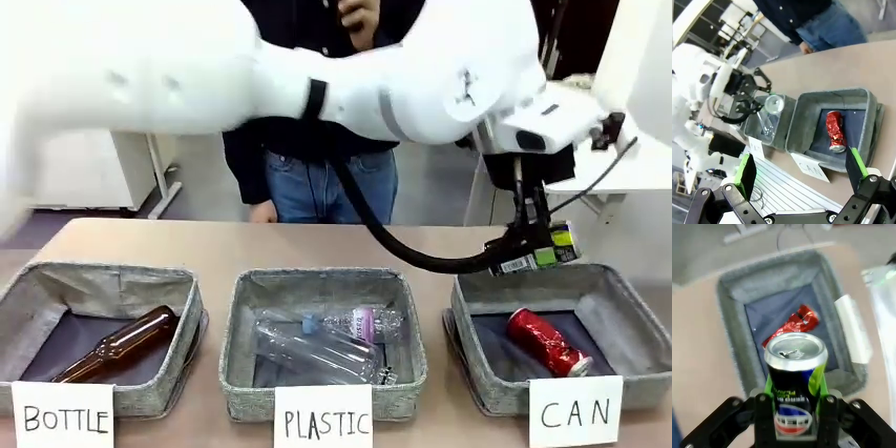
The distance from the basket at pixel (806, 118) to the red can at pixel (835, 131) is 6.0 inches.
The distance from the spot at pixel (796, 38) to the spot at pixel (873, 81) is 23.6 inches.
The distance from the spot at pixel (895, 119) to the spot at pixel (820, 83) is 16.6 inches.
The distance from the spot at pixel (806, 134) to the spot at pixel (850, 124) is 7.1 inches.
The camera is separated from the basket at pixel (806, 118) by 24.6 inches.
In camera coordinates, the red can at pixel (835, 131) has a depth of 19.5 inches.
